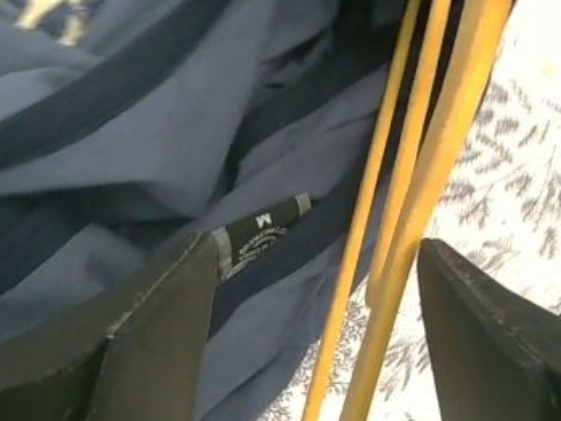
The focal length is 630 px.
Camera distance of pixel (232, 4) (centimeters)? 20.0 cm.
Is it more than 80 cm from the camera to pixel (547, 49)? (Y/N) N.
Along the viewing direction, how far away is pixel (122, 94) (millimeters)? 186 mm.
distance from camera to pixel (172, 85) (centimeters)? 19.2 cm.
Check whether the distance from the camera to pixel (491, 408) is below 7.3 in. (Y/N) Y.
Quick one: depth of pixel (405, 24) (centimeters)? 24.0 cm.
